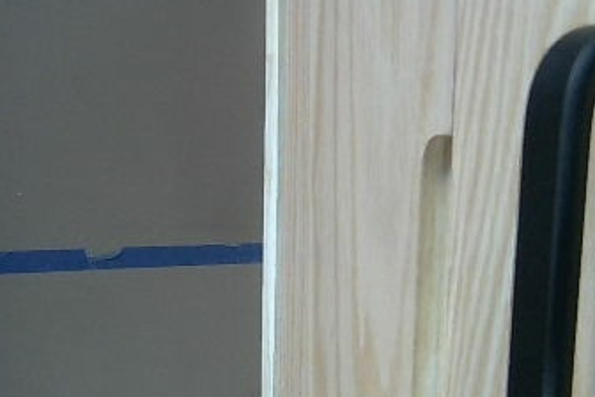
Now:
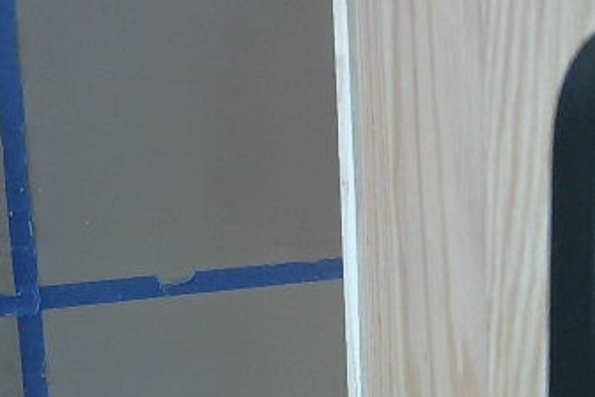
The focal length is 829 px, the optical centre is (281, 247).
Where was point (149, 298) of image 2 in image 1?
[76, 270]
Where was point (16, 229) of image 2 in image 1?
out of view
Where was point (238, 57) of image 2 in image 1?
[174, 48]
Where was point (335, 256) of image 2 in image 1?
[255, 240]
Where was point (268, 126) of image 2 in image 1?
[199, 115]
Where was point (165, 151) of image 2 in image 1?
[100, 131]
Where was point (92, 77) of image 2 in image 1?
[34, 55]
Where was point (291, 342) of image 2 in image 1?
[210, 320]
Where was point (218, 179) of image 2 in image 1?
[149, 161]
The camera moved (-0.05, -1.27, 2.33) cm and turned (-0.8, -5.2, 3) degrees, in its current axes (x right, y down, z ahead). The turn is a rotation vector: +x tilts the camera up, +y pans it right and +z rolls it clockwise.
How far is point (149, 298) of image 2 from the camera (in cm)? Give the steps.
In image 1: (76, 270)
Lens distortion: small
With the camera's turn undone = (76, 270) rotated by (0.8, 5.2, -3) degrees = (155, 267)
Disparity in y = 267 − 298 = -31 px
Pixels from centre = 267 − 247 = 20 px
Depth = (focal length × move down − pixels from centre × move ahead) ÷ disparity = (829 × (-1.27) − 20 × 2.33) ÷ (-31) = (-1052.83 − 46.6) ÷ (-31) = -1099.43 ÷ (-31) = 35.5 cm
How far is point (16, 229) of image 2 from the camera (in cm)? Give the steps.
In image 1: out of view, so can't triangulate
Depth by eye ≈ 33.1 cm
